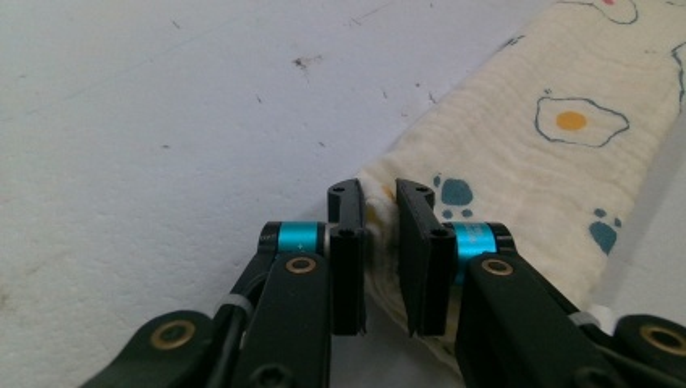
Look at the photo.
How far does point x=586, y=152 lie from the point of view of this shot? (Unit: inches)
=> Roughly 5.4 inches from the viewpoint.
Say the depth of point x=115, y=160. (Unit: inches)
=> Around 4.7 inches.
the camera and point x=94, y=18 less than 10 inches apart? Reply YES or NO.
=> YES
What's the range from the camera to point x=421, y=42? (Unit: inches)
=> 6.7 inches or so.
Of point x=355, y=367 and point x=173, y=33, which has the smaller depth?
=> Point x=355, y=367 sits closer.
